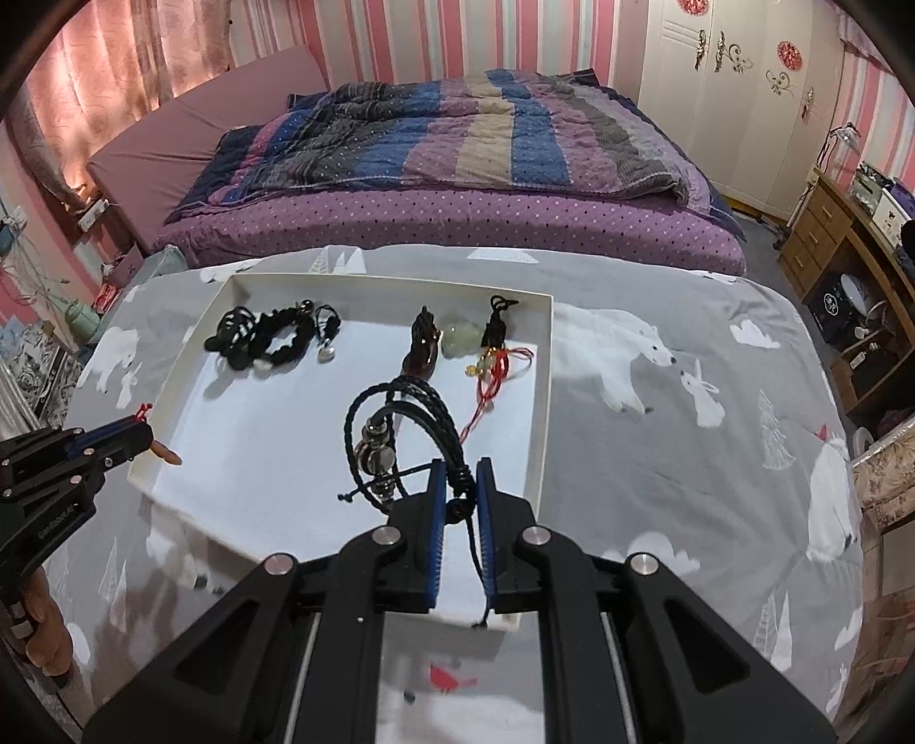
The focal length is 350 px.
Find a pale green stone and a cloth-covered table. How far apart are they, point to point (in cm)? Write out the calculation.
Pale green stone: pixel (461, 332), depth ≈ 28.1 cm
Cloth-covered table: pixel (658, 458), depth ≈ 22.7 cm
Offset in the image plane ≈ 17.5 cm
Depth offset = 28.1 − 22.7 = 5.4 cm
Total distance = √(offset in the image plane² + depth offset²) = √(17.5² + 5.4²) = 18.3 cm
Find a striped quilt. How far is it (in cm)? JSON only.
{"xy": [458, 132], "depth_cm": 103.7}
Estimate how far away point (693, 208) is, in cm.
80.1
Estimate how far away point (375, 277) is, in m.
0.286
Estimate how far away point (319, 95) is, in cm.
144.5
